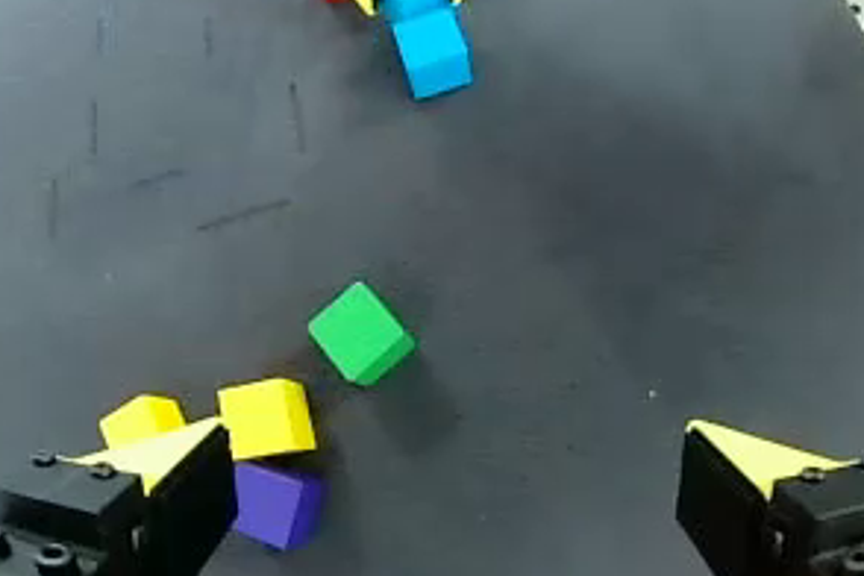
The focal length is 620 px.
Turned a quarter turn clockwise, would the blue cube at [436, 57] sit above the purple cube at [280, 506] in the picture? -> no
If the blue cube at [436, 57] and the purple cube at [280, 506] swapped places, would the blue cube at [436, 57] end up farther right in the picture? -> no
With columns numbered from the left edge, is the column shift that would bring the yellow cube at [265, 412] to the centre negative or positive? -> positive
